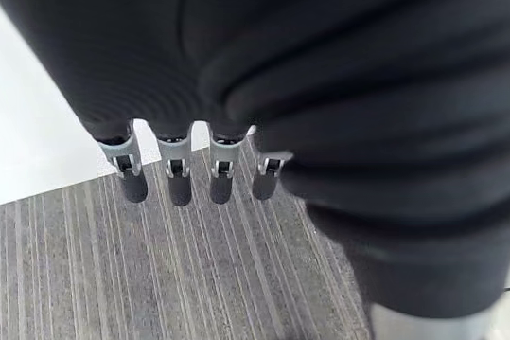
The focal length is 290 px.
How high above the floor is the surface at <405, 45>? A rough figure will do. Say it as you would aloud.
Fifty-one centimetres

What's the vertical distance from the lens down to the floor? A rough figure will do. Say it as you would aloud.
Fifty-five centimetres

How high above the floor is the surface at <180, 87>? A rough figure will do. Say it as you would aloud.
Forty-nine centimetres

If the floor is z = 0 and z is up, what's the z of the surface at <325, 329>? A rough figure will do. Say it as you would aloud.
Zero centimetres

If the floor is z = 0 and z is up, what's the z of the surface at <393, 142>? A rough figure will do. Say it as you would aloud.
Fifty centimetres

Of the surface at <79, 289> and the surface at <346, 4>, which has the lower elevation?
The surface at <79, 289>

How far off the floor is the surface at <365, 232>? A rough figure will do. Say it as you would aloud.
Forty-eight centimetres

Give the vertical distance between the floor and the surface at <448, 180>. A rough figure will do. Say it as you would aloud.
Fifty centimetres

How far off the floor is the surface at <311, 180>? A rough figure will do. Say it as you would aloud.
Forty-eight centimetres

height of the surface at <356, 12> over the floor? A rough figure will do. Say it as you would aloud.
Fifty-two centimetres

